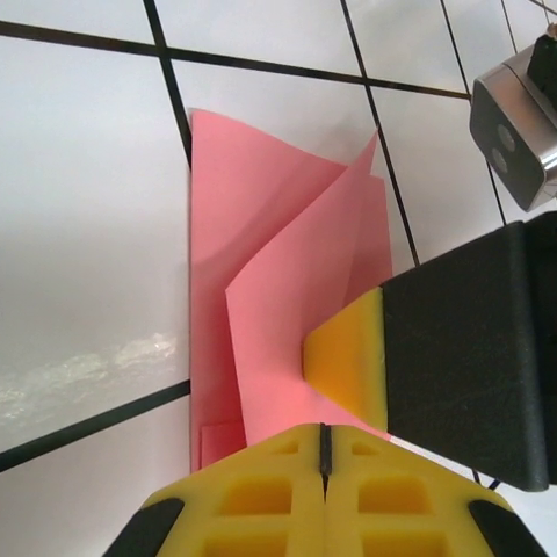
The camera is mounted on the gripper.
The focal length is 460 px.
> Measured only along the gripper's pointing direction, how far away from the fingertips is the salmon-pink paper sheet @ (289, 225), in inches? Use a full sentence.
Along where the gripper points, the separation between its tips and the salmon-pink paper sheet @ (289, 225) is 3.3 in.
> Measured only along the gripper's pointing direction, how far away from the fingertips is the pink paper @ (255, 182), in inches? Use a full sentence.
Along where the gripper points, the separation between its tips and the pink paper @ (255, 182) is 3.4 in.
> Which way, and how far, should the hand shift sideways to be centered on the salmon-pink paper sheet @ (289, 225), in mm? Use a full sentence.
Taken left-right from the claw, the salmon-pink paper sheet @ (289, 225) is located 12 mm left.
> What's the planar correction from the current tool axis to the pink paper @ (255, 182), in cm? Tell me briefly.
The gripper should go 2.4 cm left and 3.3 cm up.
